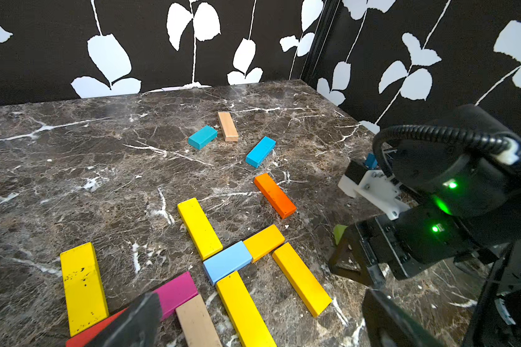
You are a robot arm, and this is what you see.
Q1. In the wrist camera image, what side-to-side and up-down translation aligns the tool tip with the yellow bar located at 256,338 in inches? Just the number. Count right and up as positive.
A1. -0.1, -6.3

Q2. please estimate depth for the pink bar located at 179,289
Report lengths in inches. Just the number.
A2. 9.6

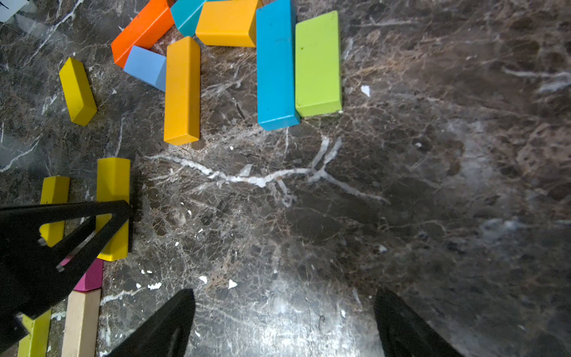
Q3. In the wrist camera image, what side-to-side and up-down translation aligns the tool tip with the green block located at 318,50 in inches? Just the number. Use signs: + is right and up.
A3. 0.9, 4.0

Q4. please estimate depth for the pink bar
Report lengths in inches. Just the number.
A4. 8.1

